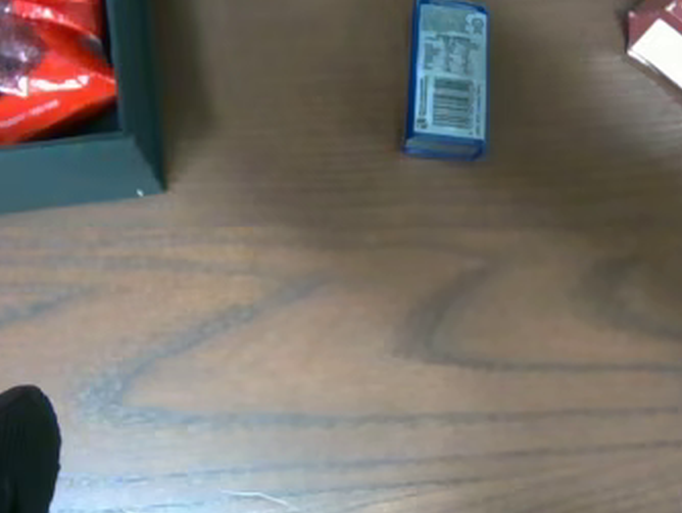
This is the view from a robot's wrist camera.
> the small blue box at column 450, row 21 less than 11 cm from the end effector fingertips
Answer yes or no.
no
